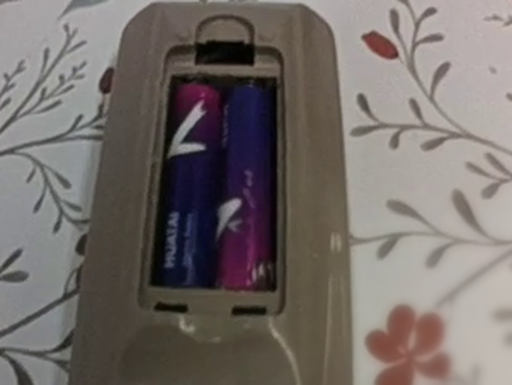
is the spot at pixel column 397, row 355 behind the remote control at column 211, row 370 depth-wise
yep
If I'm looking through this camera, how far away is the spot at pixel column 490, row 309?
about 4.5 inches
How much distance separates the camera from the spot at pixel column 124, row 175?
about 4.2 inches
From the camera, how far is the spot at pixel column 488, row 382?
about 4.2 inches
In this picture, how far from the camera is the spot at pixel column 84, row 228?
about 4.7 inches
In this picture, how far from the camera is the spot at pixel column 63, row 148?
about 5.1 inches
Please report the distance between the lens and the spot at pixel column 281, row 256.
about 3.8 inches
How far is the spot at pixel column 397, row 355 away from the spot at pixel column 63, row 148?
about 3.4 inches
